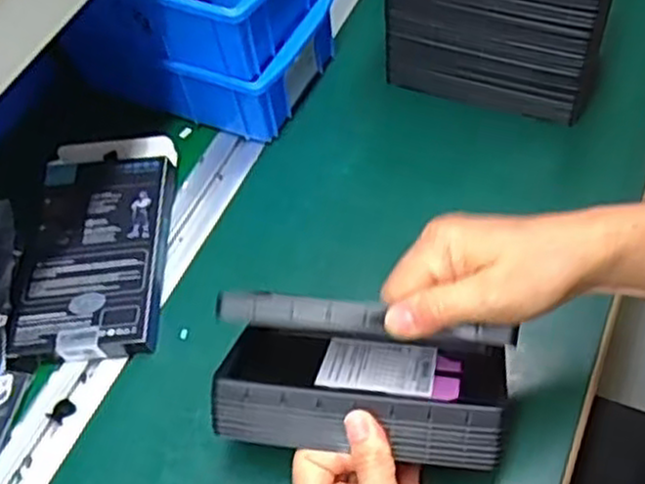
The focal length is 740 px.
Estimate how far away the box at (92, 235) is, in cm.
54.0
